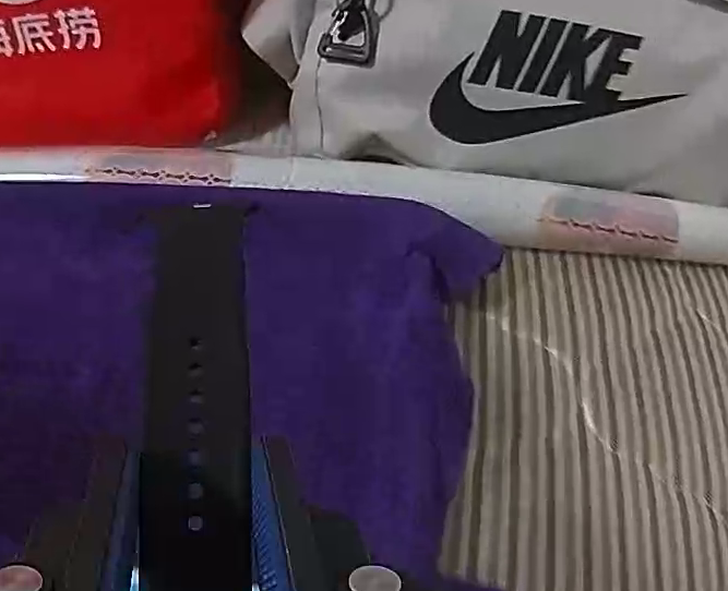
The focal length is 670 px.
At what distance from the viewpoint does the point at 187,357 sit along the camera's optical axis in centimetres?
13.7

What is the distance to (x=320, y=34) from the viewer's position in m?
0.36

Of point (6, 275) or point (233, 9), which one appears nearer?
point (6, 275)

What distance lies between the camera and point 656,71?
0.33 m

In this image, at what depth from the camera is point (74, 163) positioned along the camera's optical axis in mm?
352

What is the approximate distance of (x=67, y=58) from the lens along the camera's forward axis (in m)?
0.38

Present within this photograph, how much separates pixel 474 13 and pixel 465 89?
0.136 feet

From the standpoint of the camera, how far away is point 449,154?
36.3 centimetres

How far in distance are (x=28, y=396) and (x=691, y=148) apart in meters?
0.37

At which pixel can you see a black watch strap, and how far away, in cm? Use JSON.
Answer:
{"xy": [195, 403], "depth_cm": 12.9}

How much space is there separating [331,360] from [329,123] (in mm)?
145

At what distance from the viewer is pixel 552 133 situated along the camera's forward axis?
1.145 feet

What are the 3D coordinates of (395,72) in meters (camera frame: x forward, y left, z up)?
(0.350, -0.021, 0.119)

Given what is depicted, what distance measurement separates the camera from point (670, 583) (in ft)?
0.78

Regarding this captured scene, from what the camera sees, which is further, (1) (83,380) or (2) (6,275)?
(2) (6,275)

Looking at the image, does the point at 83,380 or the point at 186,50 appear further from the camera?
the point at 186,50

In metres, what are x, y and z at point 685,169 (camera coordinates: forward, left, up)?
(0.353, -0.190, 0.069)

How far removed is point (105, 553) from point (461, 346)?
0.846 ft
